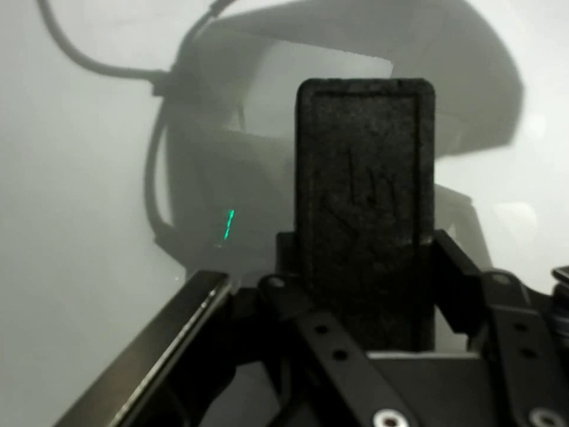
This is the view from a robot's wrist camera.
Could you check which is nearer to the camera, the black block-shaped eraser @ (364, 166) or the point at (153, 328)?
point at (153, 328)

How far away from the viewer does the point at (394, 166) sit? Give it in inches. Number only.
6.3

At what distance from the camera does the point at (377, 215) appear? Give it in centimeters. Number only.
16.0

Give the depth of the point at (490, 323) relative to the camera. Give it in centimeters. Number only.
9.8

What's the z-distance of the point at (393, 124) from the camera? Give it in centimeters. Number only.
16.1

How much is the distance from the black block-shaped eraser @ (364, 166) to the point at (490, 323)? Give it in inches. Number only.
3.0

